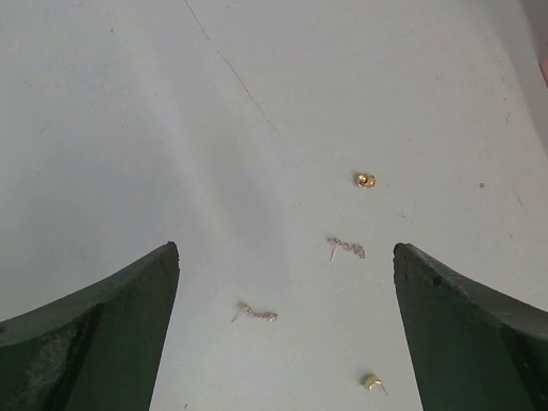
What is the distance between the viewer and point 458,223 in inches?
11.88

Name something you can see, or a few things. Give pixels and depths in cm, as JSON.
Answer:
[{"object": "gold stud", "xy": [366, 180], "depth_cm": 28.7}]

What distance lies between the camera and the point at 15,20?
9.68 inches

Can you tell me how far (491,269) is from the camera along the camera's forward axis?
0.306 m

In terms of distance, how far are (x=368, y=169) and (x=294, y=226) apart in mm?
67

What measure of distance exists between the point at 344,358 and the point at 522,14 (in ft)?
0.989

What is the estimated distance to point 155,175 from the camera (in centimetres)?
25.9

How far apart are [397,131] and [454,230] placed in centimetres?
8.5

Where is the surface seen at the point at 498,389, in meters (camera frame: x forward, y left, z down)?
(0.074, -0.041, 0.034)

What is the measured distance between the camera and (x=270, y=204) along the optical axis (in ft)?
0.896

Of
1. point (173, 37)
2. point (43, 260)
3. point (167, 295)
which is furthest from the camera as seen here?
point (173, 37)

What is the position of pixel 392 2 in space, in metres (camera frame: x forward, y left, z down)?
(0.298, -0.086, -0.148)

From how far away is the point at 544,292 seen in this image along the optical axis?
1.034 ft

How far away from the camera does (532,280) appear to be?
0.314 metres

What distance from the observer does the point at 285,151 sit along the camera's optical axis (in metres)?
0.277

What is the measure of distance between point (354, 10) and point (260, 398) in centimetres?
27.2

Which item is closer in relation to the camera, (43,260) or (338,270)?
(43,260)

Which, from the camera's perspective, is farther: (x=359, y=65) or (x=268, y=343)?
(x=359, y=65)
